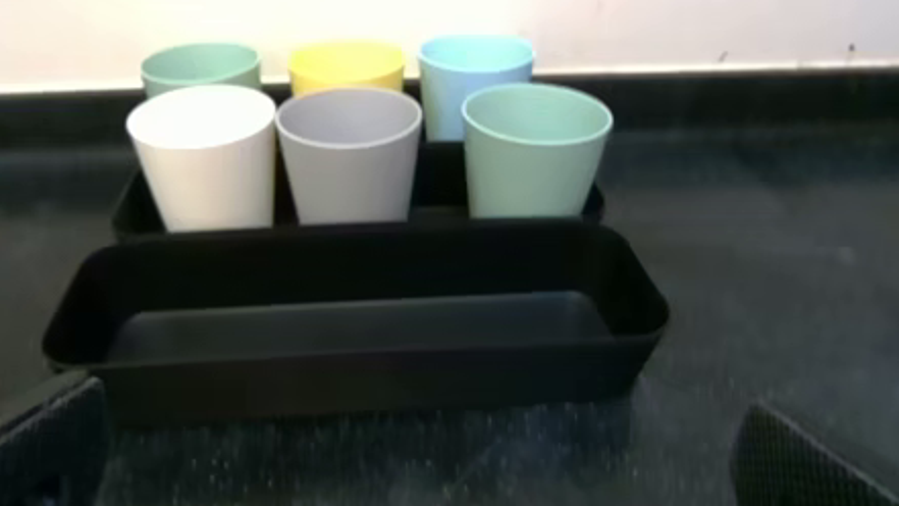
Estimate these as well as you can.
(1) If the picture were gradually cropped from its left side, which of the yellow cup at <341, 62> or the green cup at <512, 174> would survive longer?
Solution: the green cup
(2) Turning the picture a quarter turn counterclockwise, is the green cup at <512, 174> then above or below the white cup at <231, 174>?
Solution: above
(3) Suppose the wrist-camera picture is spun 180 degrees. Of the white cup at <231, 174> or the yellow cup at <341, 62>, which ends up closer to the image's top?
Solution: the white cup
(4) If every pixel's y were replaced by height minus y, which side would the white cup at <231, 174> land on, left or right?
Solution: left
